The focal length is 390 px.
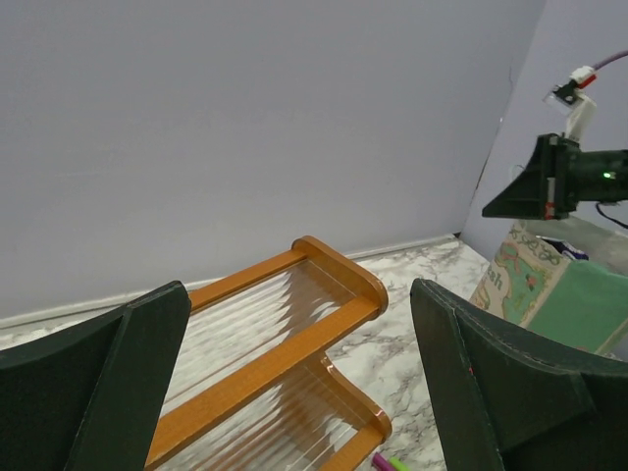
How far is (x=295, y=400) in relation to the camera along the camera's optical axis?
0.473 m

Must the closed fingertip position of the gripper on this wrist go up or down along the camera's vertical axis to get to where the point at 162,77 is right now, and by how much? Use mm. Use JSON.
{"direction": "up", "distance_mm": 251}

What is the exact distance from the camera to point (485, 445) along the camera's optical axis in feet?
0.284

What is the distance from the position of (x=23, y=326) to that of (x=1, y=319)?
0.040m

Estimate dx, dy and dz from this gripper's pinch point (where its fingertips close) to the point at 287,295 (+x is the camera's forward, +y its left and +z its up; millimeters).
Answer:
(172, 18, -28)

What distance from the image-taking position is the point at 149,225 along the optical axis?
2.127 ft

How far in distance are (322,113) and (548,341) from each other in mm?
651

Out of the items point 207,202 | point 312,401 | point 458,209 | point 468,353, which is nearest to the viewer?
point 468,353

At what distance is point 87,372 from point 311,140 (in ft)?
2.159

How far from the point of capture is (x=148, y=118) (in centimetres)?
56.2

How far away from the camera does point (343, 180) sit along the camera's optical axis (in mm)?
785

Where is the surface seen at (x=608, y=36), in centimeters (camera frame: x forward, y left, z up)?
(69.7, -53.3, 37.3)

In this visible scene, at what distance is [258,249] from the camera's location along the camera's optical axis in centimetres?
77.9

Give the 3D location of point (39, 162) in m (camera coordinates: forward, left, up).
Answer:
(0.529, 0.387, 0.109)

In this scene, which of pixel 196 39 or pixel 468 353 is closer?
pixel 468 353

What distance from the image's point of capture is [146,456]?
0.112m

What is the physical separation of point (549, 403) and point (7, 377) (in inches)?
3.48

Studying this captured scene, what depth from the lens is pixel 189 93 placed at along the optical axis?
1.868 feet

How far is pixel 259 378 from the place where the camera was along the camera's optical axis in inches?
9.47

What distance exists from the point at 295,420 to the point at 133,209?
41.2 centimetres

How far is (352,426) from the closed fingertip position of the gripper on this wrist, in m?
0.267

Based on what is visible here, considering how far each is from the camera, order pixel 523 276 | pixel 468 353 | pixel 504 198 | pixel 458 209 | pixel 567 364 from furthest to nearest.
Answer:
pixel 458 209 > pixel 523 276 > pixel 504 198 > pixel 468 353 > pixel 567 364

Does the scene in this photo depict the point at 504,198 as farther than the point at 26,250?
No

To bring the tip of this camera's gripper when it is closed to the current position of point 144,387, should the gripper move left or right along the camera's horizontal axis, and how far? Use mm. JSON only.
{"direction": "left", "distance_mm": 42}

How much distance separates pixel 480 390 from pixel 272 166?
2.102 feet

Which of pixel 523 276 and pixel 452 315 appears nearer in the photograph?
pixel 452 315

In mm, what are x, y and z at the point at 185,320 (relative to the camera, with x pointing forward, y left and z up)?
(143, 49, -30)
